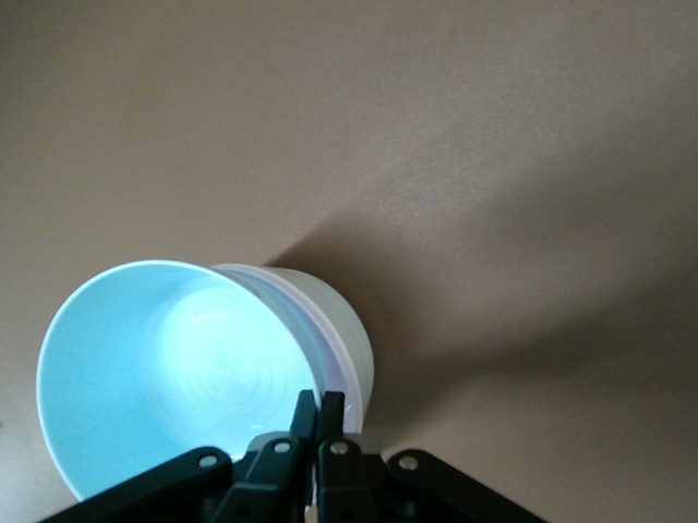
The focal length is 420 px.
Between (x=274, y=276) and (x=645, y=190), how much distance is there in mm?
154

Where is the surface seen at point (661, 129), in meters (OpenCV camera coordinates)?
(0.117, -0.051, 0.157)

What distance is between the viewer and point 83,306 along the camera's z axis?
16.6 centimetres

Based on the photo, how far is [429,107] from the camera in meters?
0.190

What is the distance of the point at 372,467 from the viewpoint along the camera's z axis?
0.115m

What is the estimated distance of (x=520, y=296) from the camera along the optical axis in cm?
18.9

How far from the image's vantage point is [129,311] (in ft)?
0.607

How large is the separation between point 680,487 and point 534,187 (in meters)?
0.140

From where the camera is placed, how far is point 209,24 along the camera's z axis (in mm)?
230

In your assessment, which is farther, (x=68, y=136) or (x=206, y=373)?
(x=68, y=136)

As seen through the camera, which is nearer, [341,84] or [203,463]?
[203,463]

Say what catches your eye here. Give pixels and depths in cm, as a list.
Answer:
- pink bowl [329,351]: 17.1 cm
- blue bowl [165,372]: 20.5 cm
- white bowl [351,328]: 19.9 cm

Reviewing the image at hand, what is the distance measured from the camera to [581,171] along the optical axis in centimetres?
17.1

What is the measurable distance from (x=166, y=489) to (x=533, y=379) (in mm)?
158

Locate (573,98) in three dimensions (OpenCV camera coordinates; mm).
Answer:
(88, -66, 167)

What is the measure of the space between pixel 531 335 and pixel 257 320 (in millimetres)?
126

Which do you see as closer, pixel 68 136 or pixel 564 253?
pixel 564 253

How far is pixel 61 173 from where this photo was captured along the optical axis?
303mm
